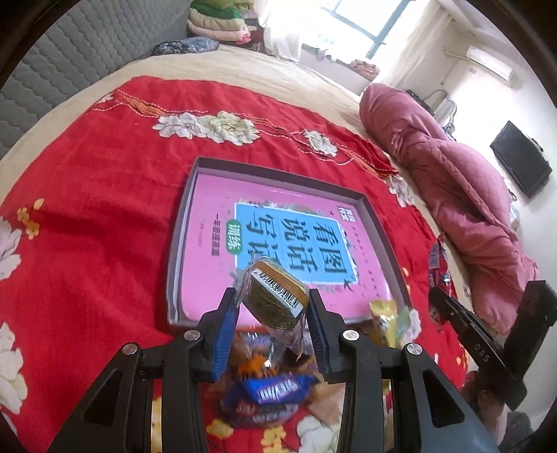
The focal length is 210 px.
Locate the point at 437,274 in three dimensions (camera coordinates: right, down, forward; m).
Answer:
(0.181, 0.039, 0.184)

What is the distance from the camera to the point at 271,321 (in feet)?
0.37

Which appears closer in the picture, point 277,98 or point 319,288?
point 319,288

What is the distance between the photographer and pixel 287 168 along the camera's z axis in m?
0.37

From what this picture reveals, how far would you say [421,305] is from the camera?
11.69 inches

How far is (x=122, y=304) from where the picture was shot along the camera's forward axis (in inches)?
6.25

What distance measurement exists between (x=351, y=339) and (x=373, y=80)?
10.890 ft

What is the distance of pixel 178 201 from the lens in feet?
0.81

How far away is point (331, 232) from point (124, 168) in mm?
321

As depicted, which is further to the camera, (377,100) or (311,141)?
(377,100)

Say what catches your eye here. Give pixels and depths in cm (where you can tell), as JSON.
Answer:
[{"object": "red flowered cloth", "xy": [87, 244]}, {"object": "shallow grey box", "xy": [185, 209], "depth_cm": 22.9}, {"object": "small gold-green wrapped snack", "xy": [275, 296], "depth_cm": 10.5}, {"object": "pink book", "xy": [216, 251], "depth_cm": 23.1}, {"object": "yellow-green pack", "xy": [386, 321], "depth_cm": 19.5}, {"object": "blue wrapper", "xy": [275, 389], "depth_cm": 13.3}]

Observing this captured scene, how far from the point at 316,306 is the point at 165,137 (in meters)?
0.36

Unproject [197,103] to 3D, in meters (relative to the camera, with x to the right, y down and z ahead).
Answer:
(-0.174, -0.309, 0.399)

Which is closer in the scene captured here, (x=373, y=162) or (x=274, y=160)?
(x=274, y=160)

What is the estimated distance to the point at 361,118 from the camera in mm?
730

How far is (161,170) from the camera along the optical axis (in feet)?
0.84

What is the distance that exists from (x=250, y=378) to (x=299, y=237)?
0.635 feet

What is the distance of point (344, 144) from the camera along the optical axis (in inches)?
20.56
